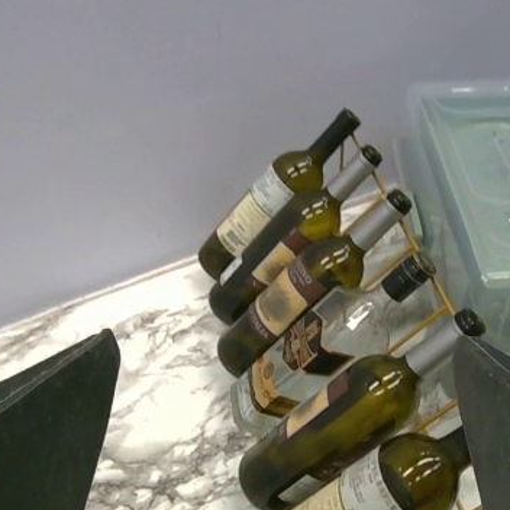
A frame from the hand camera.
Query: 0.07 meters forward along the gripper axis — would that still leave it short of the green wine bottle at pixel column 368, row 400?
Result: yes
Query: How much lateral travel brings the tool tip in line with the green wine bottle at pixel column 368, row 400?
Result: I'd say 0.058 meters right.
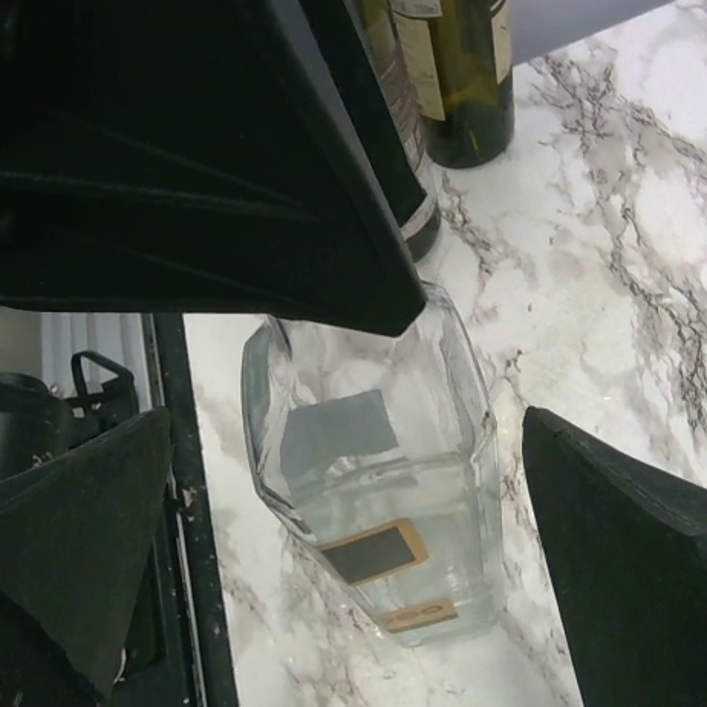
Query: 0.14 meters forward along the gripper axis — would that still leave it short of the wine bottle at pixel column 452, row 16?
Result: yes
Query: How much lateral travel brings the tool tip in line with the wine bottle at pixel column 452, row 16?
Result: I'd say 0.057 meters right.
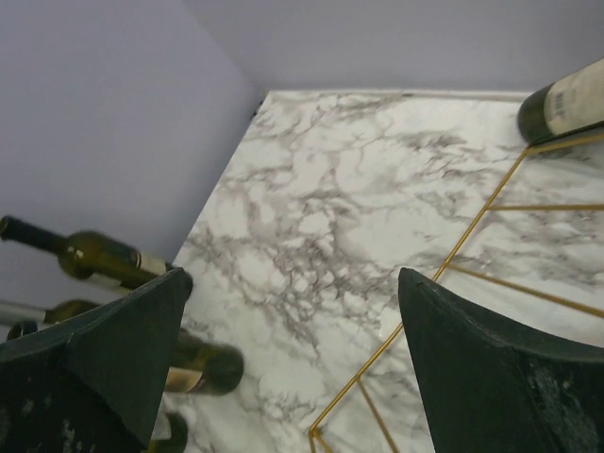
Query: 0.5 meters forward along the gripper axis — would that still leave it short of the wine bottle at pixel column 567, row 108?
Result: no
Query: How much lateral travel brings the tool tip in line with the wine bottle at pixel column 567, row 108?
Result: I'd say 0.267 meters right.
